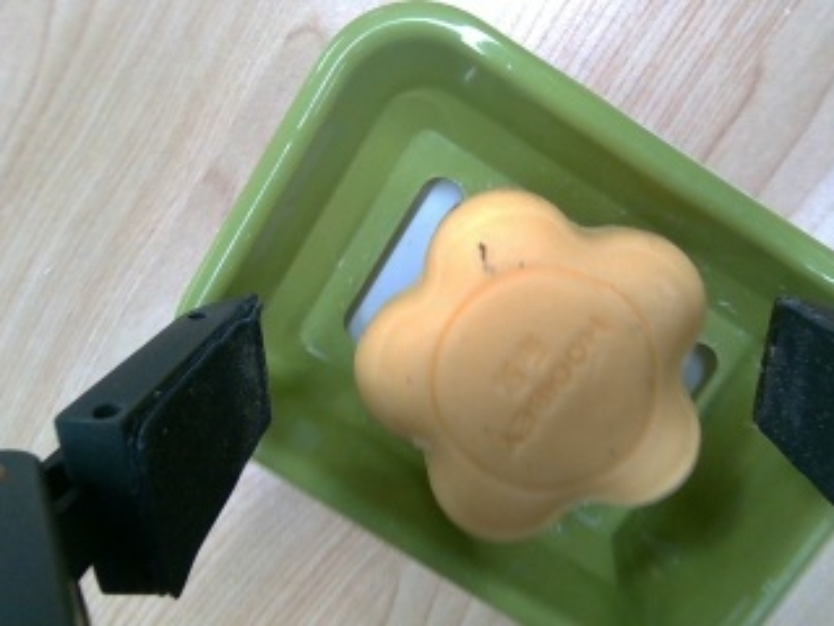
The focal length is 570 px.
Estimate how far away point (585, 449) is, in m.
0.10
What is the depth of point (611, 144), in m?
0.10
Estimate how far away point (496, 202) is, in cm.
9.9
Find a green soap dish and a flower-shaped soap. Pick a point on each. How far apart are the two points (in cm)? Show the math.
Green soap dish: at (431, 103), depth ~ 12.0 cm
Flower-shaped soap: at (525, 353), depth ~ 9.5 cm
Offset in the image plane ~ 5.4 cm
Depth offset = 12.0 - 9.5 = 2.5 cm
Total distance = sqrt(offset in the image plane**2 + depth offset**2) = sqrt(5.4**2 + 2.5**2) = 6.0 cm
